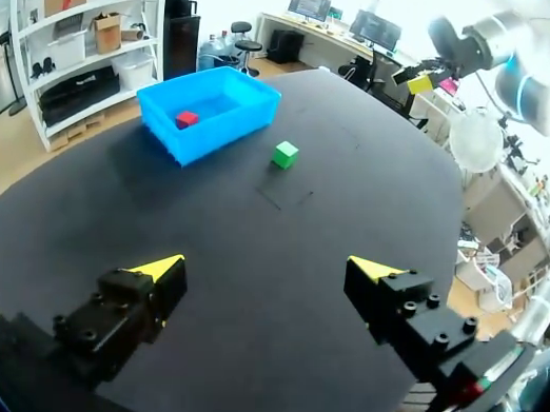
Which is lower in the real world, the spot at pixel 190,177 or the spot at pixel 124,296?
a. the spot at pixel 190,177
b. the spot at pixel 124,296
a
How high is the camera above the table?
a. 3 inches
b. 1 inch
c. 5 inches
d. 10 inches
d
